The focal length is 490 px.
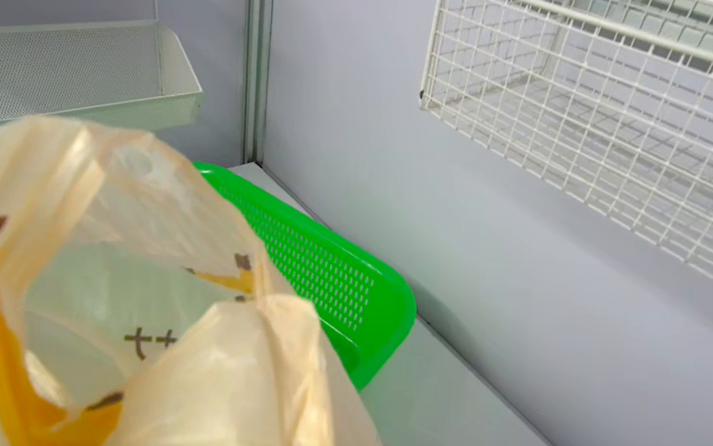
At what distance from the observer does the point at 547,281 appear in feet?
1.613

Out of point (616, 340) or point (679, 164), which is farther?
point (616, 340)

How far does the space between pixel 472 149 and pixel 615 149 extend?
165 millimetres

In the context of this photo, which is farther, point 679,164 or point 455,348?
point 455,348

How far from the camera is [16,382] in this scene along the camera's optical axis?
71mm

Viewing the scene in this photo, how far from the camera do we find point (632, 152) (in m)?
0.373

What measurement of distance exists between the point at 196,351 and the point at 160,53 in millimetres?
646

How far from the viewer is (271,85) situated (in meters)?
0.802

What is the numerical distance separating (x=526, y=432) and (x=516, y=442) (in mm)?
19

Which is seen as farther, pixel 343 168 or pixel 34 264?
pixel 343 168

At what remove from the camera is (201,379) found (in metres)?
0.080

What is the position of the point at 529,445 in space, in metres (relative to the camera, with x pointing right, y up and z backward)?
(0.175, -0.212, -0.503)

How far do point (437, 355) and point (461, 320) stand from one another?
0.164 feet

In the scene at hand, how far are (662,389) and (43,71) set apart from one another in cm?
71.6

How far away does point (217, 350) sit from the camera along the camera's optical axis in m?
0.082

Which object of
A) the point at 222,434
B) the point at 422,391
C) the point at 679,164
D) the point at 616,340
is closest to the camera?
the point at 222,434

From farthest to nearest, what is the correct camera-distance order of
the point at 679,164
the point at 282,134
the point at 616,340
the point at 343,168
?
the point at 282,134, the point at 343,168, the point at 616,340, the point at 679,164

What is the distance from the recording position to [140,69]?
24.55 inches

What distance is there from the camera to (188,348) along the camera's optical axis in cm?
8.4

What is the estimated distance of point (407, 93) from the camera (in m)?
0.576

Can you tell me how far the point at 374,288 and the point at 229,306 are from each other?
0.448 metres

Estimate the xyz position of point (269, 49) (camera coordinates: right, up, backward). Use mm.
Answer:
(-142, 261, -779)

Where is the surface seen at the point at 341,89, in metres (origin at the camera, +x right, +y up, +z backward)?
(-0.022, 0.171, -0.667)
